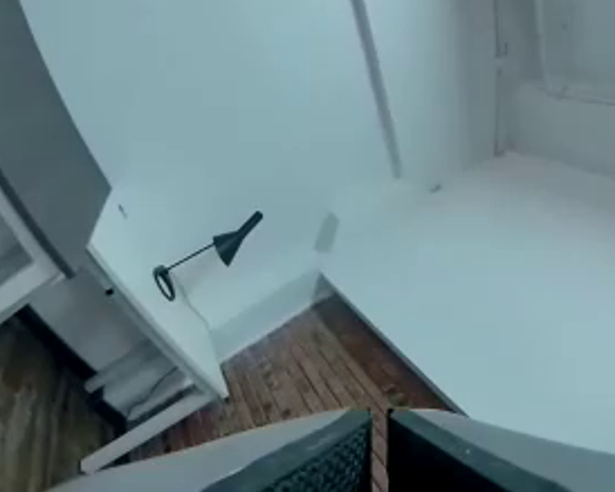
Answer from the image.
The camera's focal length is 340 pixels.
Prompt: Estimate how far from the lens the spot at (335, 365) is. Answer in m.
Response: 1.426

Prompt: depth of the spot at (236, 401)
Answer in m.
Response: 1.461

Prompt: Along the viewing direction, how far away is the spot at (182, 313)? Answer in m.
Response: 1.407

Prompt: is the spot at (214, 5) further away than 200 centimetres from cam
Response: no

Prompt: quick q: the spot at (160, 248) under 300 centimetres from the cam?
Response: yes

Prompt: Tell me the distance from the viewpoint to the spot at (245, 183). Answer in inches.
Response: 61.6

